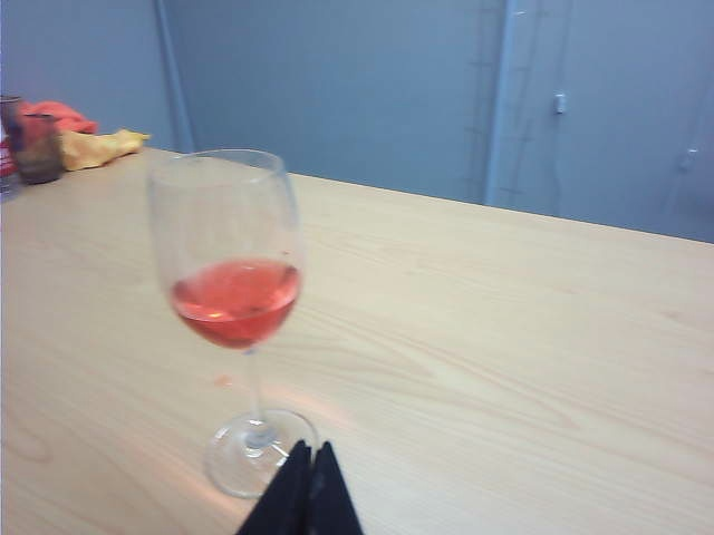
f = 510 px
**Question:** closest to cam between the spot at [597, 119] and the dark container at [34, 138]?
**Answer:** Closer: the dark container at [34, 138]

